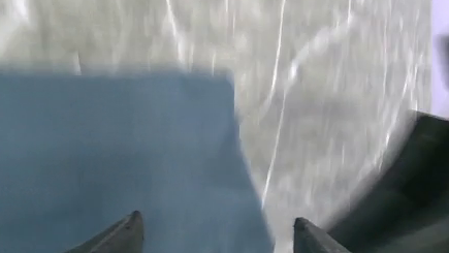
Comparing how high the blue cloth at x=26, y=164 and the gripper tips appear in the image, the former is higher.
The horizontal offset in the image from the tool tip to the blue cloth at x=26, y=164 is 125 millimetres left.
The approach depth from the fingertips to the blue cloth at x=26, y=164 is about 84 millimetres.
